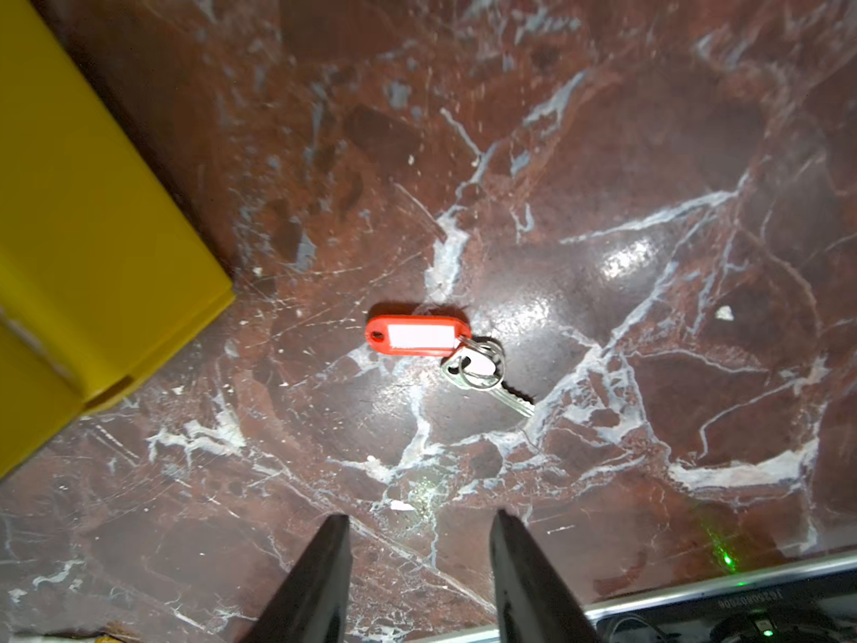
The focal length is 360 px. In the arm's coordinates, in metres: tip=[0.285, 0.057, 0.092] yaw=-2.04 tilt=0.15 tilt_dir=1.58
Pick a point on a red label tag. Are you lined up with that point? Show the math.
Red label tag: at (434, 345)
Where the gripper would land: (447, 344)
Offset right in the image: about -0.006 m
Offset up in the image: about -0.001 m
Image right, in the arm's axes = (cos(yaw), sin(yaw)) = (cos(-2.04), sin(-2.04)) = (-0.452, -0.892)
Image up, in the arm's axes = (-sin(yaw), cos(yaw)) = (0.892, -0.452)
Move = offset right * image right + offset up * image up = -0.006 * (-0.452, -0.892) + (-0.001) * (0.892, -0.452) = (0.002, 0.006) m
Target = tip + move = (0.285, 0.057) + (0.002, 0.006) = (0.287, 0.063) m
Distance to move = sqrt(0.002^2 + 0.006^2) = 0.006 m
Lined up (within 0.02 m)? 0.006 < 0.02, so yes
